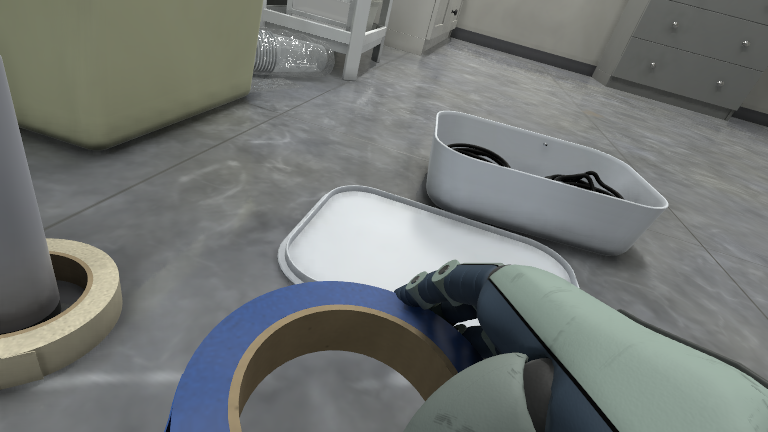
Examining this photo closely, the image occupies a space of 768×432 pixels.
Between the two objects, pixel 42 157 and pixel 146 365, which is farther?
pixel 42 157

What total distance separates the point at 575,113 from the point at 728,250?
0.91 metres

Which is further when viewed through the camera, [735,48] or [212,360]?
[735,48]

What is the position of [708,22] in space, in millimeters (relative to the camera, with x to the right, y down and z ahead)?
(1878, -1120, 2289)

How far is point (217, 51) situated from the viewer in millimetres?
598

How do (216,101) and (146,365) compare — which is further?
(216,101)

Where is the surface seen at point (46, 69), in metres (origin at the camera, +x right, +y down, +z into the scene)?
(-0.347, -0.150, 0.406)

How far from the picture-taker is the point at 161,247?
1.160 ft

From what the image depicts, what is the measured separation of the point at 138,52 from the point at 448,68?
139.5 cm

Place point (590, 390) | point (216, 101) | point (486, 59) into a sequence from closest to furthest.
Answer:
point (590, 390)
point (216, 101)
point (486, 59)

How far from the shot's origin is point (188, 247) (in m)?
0.36

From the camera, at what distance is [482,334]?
0.532ft

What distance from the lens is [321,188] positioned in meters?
0.52

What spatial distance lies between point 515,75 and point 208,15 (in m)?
1.75

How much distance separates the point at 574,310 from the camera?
82mm

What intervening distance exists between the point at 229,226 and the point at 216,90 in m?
0.33

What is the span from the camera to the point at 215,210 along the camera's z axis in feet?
1.38

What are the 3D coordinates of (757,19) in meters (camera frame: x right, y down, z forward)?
(2.107, -1.109, 2.232)

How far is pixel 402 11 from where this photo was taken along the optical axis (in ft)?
5.65

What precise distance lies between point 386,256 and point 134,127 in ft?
1.17

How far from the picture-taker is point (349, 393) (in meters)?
0.27

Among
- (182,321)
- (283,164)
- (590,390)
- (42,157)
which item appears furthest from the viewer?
(283,164)

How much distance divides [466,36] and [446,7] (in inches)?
42.30
